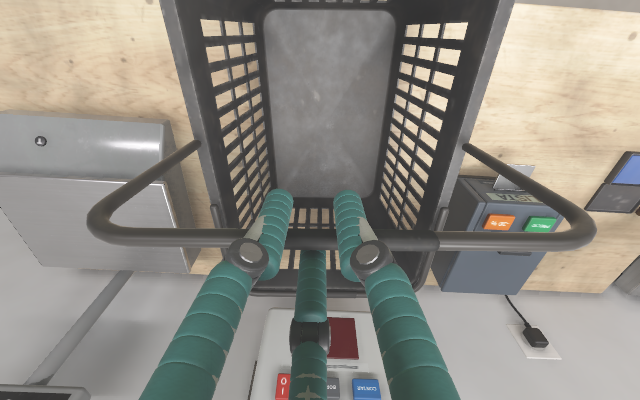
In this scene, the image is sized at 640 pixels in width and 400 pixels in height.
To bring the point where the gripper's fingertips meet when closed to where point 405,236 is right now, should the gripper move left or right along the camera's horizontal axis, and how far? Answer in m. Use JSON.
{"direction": "right", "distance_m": 0.046}

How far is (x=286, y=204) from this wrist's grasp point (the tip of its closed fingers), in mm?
19

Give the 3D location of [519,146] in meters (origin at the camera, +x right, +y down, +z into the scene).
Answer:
(0.400, -0.107, 0.530)

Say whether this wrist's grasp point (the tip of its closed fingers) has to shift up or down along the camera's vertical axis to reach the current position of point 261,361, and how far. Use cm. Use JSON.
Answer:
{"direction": "down", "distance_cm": 26.6}

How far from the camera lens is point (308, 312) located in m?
0.107

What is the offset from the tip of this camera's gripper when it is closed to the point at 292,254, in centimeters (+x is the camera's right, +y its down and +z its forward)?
(-4.5, 8.2, 34.0)

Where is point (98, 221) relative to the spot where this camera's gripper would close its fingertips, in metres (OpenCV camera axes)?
(-0.115, -0.003, 0.012)

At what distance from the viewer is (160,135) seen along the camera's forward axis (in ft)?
1.544

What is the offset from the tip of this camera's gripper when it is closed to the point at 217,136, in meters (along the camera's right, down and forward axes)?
(-0.116, -0.089, 0.180)

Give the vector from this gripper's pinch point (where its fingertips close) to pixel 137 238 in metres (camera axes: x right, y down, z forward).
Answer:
(-0.087, 0.005, 0.002)

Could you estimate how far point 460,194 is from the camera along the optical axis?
526 mm

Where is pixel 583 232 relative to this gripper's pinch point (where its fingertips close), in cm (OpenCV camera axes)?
(14.0, 0.2, 0.8)

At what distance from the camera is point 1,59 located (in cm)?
45.2

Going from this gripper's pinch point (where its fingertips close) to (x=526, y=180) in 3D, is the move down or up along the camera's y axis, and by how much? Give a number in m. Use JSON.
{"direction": "up", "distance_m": 0.029}

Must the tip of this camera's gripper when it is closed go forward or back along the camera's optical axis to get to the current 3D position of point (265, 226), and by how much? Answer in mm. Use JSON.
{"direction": "back", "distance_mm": 26}

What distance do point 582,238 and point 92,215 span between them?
0.259 metres

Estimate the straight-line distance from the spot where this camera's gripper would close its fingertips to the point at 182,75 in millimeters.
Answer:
223

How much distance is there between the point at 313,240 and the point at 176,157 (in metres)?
0.172

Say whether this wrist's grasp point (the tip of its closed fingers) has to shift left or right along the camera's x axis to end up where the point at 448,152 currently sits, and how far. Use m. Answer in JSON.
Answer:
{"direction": "right", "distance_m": 0.151}
